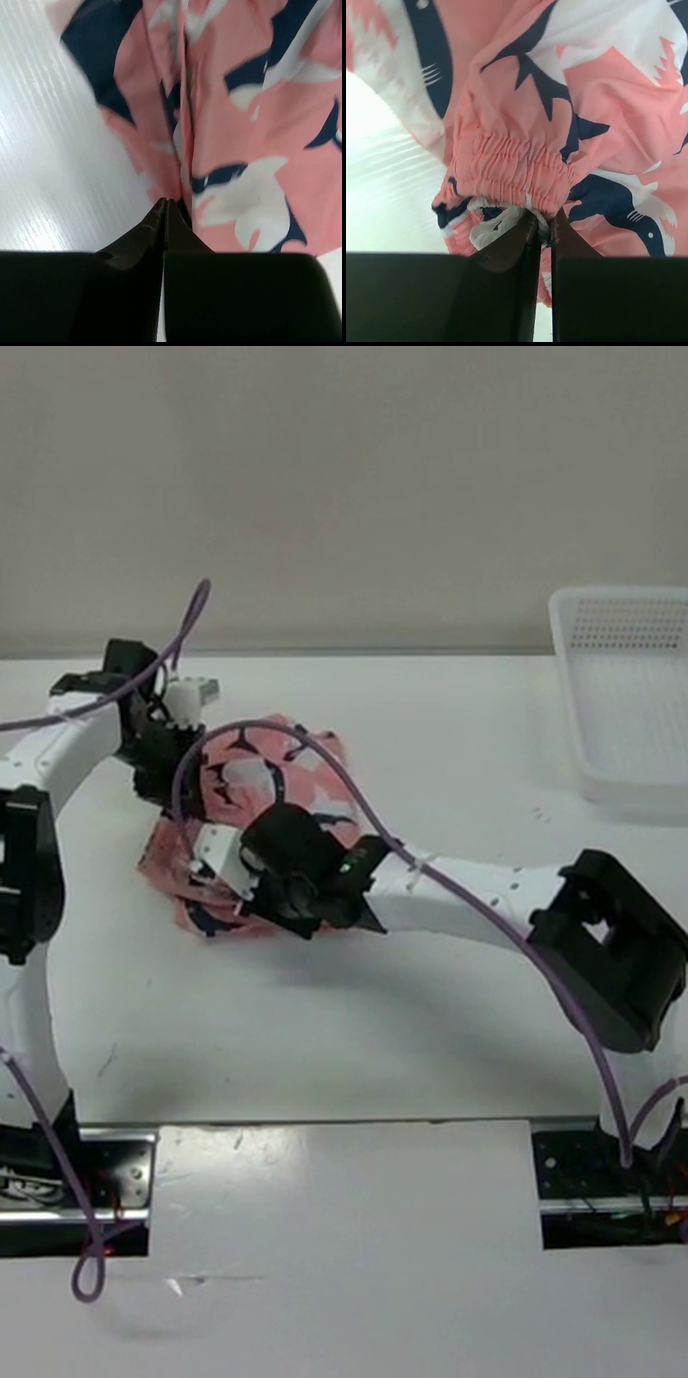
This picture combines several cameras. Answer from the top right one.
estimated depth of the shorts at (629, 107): 174 mm
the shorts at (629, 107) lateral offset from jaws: Right 51 mm
